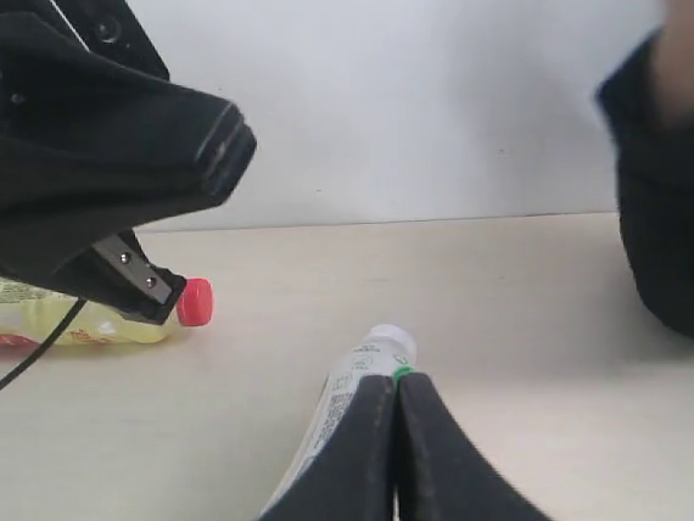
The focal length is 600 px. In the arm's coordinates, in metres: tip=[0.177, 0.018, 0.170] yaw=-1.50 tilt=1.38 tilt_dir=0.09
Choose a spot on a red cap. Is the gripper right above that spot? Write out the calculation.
Red cap: at (196, 302)
Where the gripper would land: below the image
Gap right in the image ≈ -0.168 m
Gap up in the image ≈ 0.318 m
Image right, in the arm's axes = (cos(yaw), sin(yaw)) = (cos(-1.50), sin(-1.50)) = (0.071, -0.997)
Image up, in the arm's axes = (-sin(yaw), cos(yaw)) = (0.997, 0.071)
Move = gap right × image right + gap up × image up = -0.168 × (0.071, -0.997) + 0.318 × (0.997, 0.071) = (0.305, 0.190) m
New position = tip + move = (0.177, 0.018) + (0.305, 0.190) = (0.482, 0.208) m
Distance to move = √(0.305² + 0.190²) = 0.359 m
Lined up (within 0.02 m)? 0.359 ≥ 0.02, so no
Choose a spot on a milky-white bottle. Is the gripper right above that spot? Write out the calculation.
Milky-white bottle: at (341, 391)
Where the gripper would land: below the image
Gap right in the image ≈ -0.036 m
Gap up in the image ≈ 0.170 m
Image right, in the arm's axes = (cos(yaw), sin(yaw)) = (cos(-1.50), sin(-1.50)) = (0.071, -0.997)
Image up, in the arm's axes = (-sin(yaw), cos(yaw)) = (0.997, 0.071)
Move = gap right × image right + gap up × image up = -0.036 × (0.071, -0.997) + 0.170 × (0.997, 0.071) = (0.167, 0.048) m
New position = tip + move = (0.177, 0.018) + (0.167, 0.048) = (0.344, 0.066) m
Distance to move = √(0.167² + 0.048²) = 0.174 m
Lined up (within 0.02 m)? 0.174 ≥ 0.02, so no
